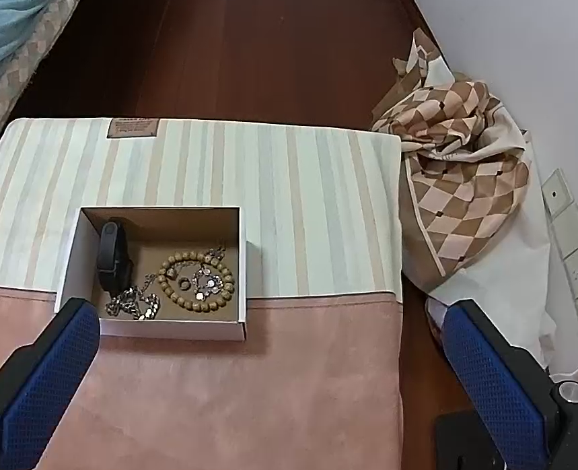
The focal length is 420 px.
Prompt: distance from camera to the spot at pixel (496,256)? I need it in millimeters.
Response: 781 mm

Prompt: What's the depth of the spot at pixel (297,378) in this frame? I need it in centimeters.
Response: 40.0 cm

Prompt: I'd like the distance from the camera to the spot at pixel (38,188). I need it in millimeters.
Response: 482 mm

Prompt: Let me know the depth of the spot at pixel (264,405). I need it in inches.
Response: 15.2 in

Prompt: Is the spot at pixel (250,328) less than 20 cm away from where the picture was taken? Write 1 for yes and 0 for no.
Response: 0

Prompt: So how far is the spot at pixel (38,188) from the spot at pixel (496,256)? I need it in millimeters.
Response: 828 mm

